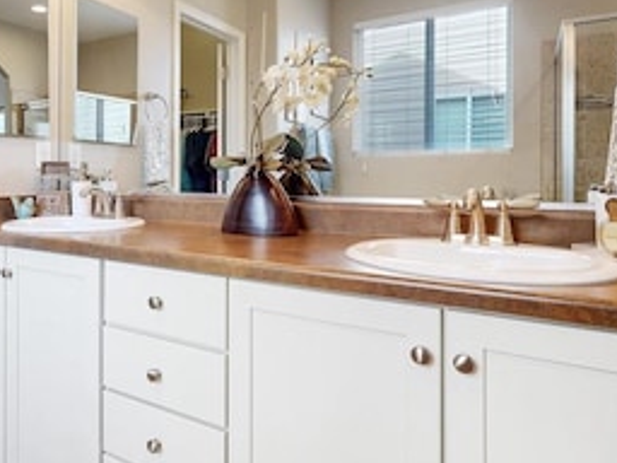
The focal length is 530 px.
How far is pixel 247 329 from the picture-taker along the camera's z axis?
1.11m

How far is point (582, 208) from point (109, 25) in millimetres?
1754

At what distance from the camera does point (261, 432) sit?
3.66 ft

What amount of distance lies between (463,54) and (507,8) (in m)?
0.14

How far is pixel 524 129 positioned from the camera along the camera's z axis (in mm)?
1470

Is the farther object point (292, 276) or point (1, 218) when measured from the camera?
point (1, 218)

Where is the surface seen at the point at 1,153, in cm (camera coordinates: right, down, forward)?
(-121, -30, 185)

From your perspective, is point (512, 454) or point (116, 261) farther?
point (116, 261)

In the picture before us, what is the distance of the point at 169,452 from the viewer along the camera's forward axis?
1221mm

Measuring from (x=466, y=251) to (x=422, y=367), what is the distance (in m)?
0.45

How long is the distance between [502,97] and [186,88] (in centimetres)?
103

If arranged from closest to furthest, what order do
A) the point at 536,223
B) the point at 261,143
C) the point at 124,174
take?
the point at 536,223 < the point at 261,143 < the point at 124,174

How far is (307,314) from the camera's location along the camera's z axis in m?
1.04

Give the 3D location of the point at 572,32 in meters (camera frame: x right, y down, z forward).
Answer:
(0.61, -0.49, 1.40)

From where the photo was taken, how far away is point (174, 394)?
3.94 ft

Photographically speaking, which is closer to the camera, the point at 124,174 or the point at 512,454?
the point at 512,454

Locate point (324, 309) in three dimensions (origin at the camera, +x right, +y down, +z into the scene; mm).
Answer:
(9, 136, 1029)

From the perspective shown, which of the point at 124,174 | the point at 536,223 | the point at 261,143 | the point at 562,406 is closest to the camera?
the point at 562,406

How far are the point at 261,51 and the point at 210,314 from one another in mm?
955

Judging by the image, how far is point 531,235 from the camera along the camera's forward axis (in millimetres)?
1456

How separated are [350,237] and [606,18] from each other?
2.65ft

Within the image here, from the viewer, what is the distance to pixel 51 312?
1.35 m

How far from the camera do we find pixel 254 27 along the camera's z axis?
5.58 ft
